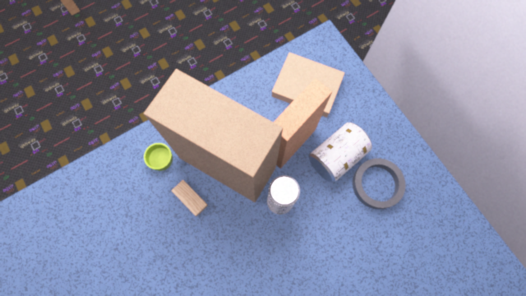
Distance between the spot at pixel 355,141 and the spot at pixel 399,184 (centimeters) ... 13.2
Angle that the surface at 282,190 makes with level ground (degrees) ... 0
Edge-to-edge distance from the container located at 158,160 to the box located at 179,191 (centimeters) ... 4.2
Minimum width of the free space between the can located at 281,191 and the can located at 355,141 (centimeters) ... 7.2
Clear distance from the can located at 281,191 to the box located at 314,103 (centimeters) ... 4.2
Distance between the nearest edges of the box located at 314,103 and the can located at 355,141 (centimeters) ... 2.8
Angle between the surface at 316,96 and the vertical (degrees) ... 90
